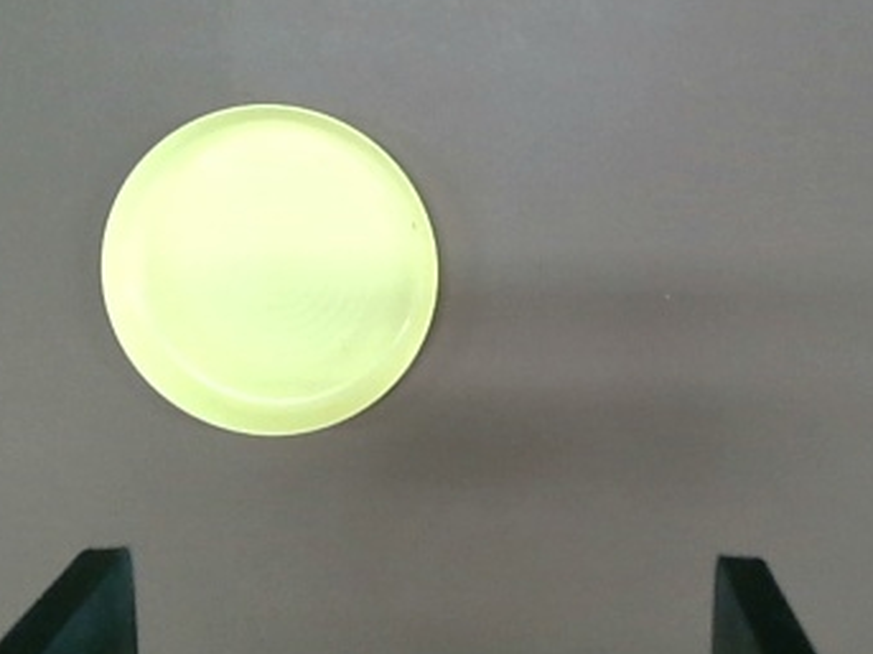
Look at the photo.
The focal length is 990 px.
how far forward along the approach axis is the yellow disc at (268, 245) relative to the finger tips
39.6 cm
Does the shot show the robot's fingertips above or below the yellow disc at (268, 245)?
Below
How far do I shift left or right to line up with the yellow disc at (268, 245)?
Left 11.5 cm
